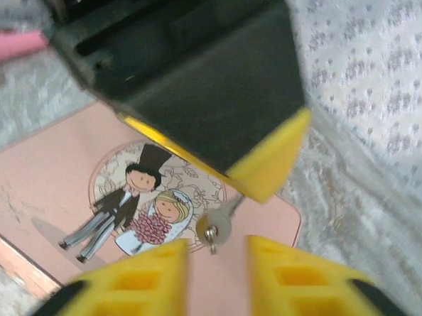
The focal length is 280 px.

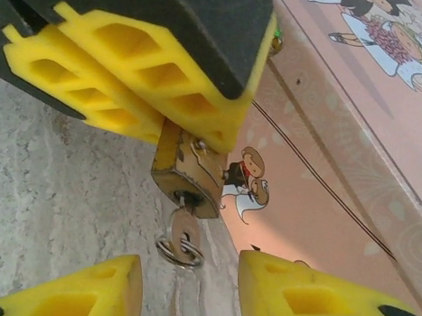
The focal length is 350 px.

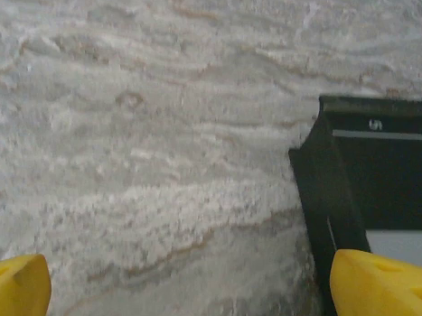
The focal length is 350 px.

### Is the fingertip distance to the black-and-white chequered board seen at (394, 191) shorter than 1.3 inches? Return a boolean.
false

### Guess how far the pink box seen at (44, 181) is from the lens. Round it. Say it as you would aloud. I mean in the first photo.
eight inches

